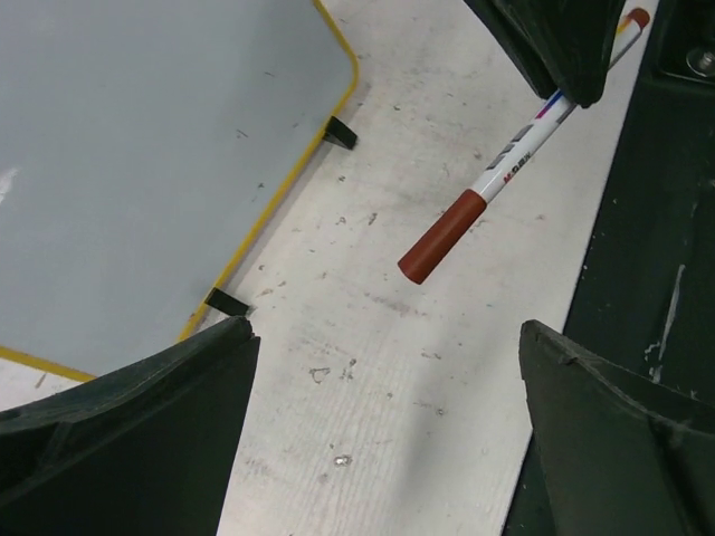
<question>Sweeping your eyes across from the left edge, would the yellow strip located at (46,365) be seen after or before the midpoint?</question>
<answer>Before</answer>
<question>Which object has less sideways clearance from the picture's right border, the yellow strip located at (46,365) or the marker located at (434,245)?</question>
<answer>The marker</answer>
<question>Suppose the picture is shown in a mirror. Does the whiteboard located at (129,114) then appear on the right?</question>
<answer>Yes</answer>
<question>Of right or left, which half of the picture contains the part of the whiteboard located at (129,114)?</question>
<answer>Left</answer>
